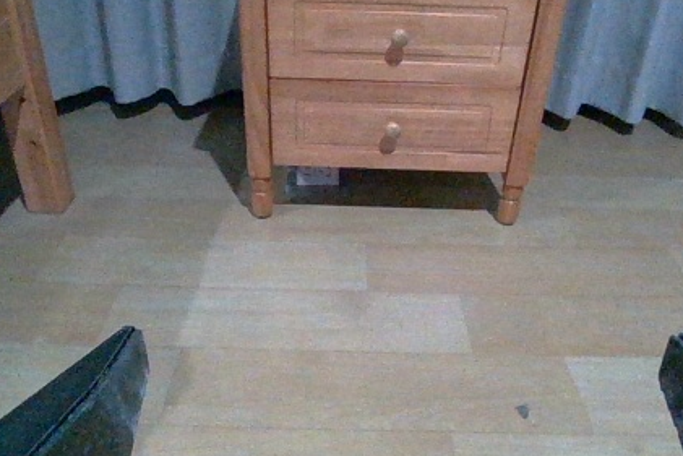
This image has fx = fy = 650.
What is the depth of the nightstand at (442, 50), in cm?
90.3
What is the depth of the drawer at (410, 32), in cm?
89.7
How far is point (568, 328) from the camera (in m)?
0.878
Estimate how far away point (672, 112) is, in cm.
134.7
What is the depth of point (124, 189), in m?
1.161
